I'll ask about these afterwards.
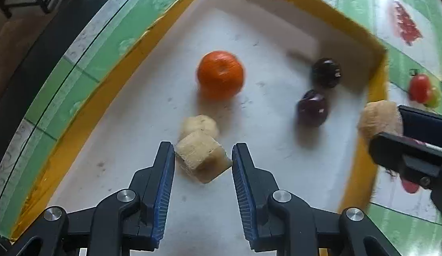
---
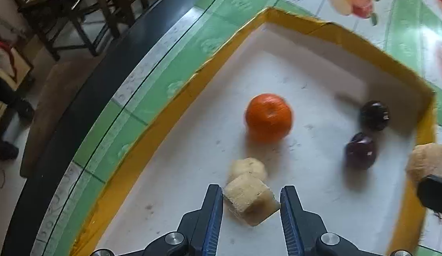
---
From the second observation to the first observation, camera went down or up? Down.
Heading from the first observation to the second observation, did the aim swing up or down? Up.
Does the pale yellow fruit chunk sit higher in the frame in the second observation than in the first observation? No.
